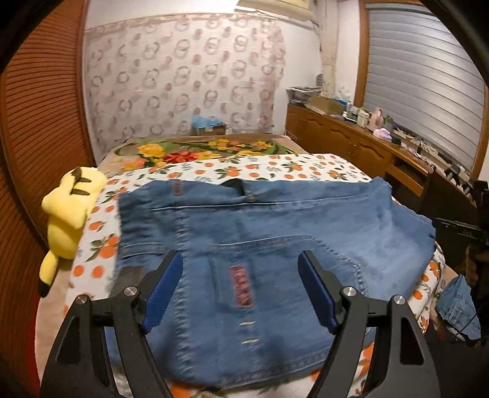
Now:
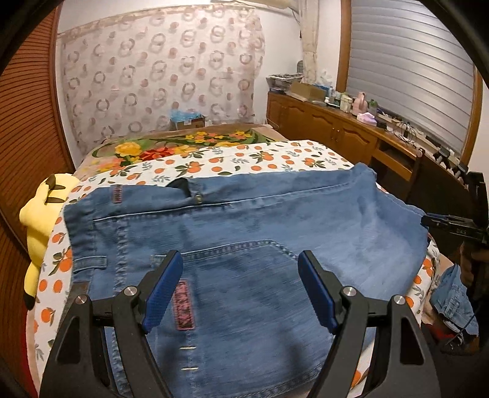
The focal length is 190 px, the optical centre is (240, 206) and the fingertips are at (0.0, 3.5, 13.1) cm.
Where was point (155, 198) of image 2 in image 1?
[212, 194]
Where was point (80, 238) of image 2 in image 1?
[134, 225]
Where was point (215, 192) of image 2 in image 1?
[264, 193]
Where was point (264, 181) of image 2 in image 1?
[301, 187]
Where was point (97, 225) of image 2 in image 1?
[155, 214]
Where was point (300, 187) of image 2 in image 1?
[330, 195]
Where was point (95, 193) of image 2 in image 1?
[152, 185]
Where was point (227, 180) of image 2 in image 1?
[271, 184]
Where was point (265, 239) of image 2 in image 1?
[306, 234]
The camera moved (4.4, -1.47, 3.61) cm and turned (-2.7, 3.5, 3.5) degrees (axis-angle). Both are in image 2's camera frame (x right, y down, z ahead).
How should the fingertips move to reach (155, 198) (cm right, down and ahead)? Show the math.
In image 1: (212, 194)
Lens distortion: too large to triangulate
Depth by eye ≈ 19.4 cm
Right of the camera ≈ -9.2 cm
Down from the camera ≈ -0.8 cm
From the fingertips = (right, down, depth) − fingertips = (-9.2, -0.8, 19.4) − (0.0, 3.5, 13.1) = (-9.2, -4.3, 6.3) cm
Would closing now pinch that exact spot? no
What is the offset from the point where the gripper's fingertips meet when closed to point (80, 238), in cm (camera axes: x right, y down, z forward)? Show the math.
In image 1: (134, 225)
Lens distortion: too large to triangulate
Depth by eye ≈ 15.5 cm
Right of the camera ≈ -17.9 cm
Down from the camera ≈ 3.7 cm
From the fingertips = (right, down, depth) − fingertips = (-17.9, 3.7, 15.5) − (0.0, 3.5, 13.1) = (-17.9, 0.2, 2.4) cm
Would closing now pinch that exact spot? no
